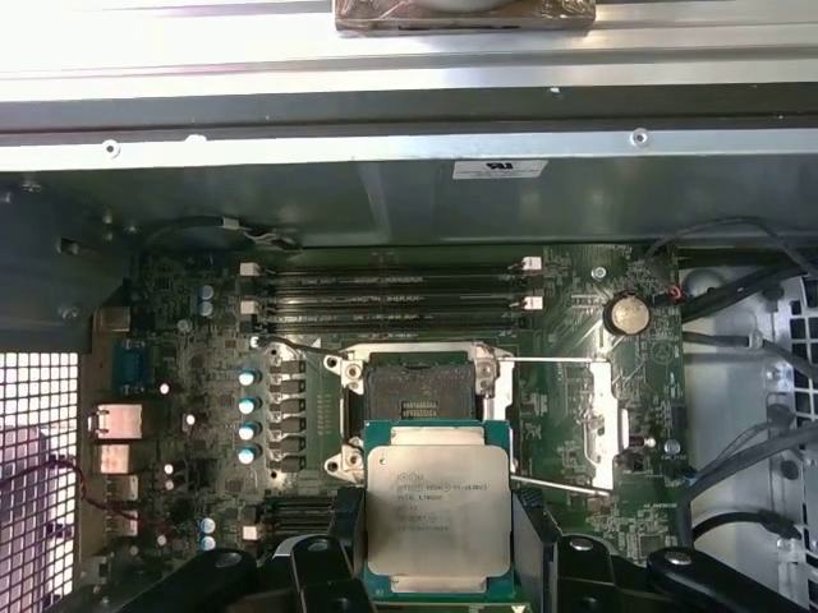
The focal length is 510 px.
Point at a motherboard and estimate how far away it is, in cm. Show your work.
Pixel: (260, 358)
Edges: (141, 409), (684, 402)
Apparent size = sqrt((684 - 141)**2 + (409 - 402)**2) = 543 px
Real size ~ 28.4 cm
Depth = focal length * real size / apparent size = 510 * 28.4 / 543 = 26.7 cm
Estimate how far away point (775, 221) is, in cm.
23.9
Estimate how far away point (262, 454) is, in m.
0.274
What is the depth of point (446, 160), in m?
0.134
